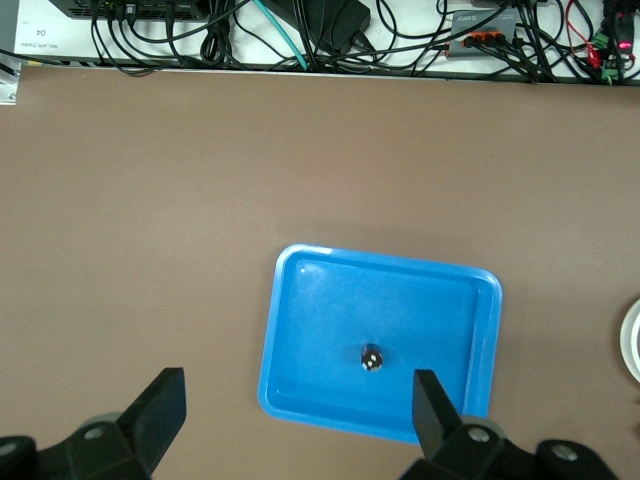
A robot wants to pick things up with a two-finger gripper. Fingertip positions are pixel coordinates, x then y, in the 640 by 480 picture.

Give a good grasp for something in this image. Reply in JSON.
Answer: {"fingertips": [[353, 358], [387, 353]]}

